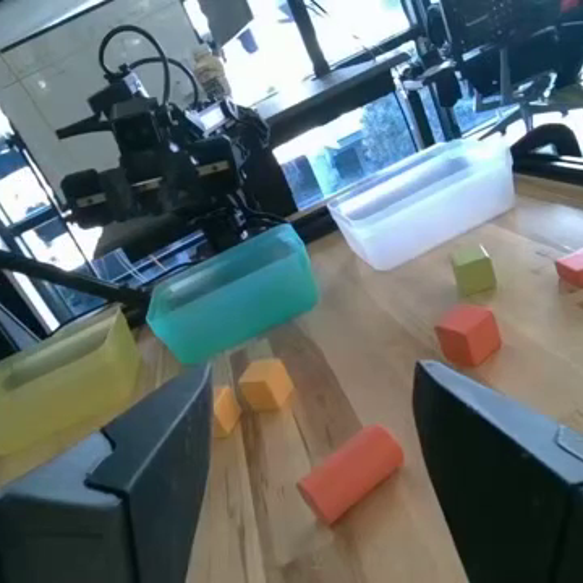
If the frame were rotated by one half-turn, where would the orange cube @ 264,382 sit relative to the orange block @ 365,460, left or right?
right
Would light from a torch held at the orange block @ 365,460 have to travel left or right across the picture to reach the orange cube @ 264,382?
left
